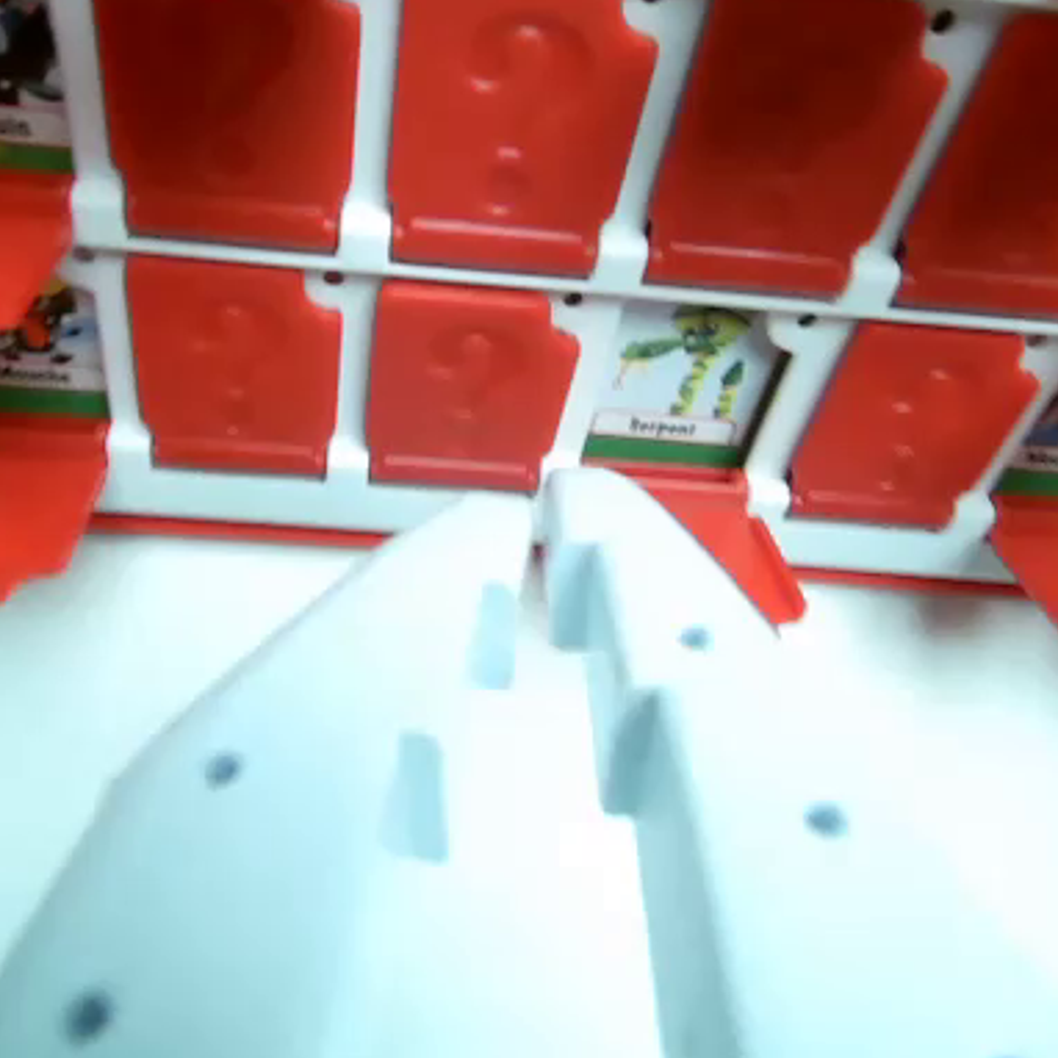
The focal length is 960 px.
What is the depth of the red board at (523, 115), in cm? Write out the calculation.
Actual size ≈ 2.6 cm
Edge pixels: (397, 103), (634, 127)
Size in pixels = √((634 − 397)² + (127 − 103)²) = 238 px
Distance from the camera = focal length × actual size / size in pixels = 960 × 2.6 / 238 = 10.5 cm
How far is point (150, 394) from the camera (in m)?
0.131
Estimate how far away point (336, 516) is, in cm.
14.6
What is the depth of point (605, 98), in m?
0.104
